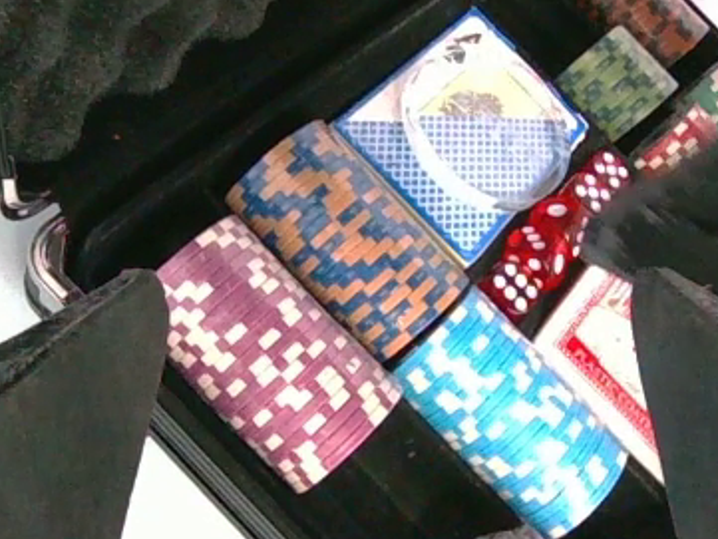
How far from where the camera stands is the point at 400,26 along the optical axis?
0.29 m

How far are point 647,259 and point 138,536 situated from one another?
0.499 ft

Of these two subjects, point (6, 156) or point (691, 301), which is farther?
point (6, 156)

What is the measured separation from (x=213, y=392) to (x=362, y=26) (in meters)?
0.14

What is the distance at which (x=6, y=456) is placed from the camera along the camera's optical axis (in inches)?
3.76

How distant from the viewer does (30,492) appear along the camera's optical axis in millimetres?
102

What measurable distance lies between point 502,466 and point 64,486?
15.8 cm

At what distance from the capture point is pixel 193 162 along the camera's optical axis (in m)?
0.23

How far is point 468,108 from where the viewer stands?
298 millimetres

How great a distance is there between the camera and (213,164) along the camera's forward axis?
9.50 inches

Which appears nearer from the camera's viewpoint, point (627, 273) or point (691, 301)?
point (691, 301)

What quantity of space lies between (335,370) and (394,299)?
1.20 inches

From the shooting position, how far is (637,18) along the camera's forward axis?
0.34 metres

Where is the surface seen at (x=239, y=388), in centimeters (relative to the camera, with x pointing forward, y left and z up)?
(22.0, 3.0, -2.9)

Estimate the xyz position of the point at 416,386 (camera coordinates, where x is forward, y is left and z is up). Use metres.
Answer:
(0.247, -0.017, -0.033)

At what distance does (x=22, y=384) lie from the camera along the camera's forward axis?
9.8cm

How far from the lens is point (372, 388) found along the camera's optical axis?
0.23 meters

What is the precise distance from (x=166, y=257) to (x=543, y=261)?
0.13 metres

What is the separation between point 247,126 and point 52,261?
0.213 feet

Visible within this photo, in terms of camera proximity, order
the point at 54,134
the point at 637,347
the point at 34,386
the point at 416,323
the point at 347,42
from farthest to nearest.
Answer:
the point at 347,42 → the point at 416,323 → the point at 54,134 → the point at 637,347 → the point at 34,386

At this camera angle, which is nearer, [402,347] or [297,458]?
[297,458]

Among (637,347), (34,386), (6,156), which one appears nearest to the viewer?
(34,386)

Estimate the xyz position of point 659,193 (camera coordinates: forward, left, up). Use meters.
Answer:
(0.200, -0.072, 0.018)
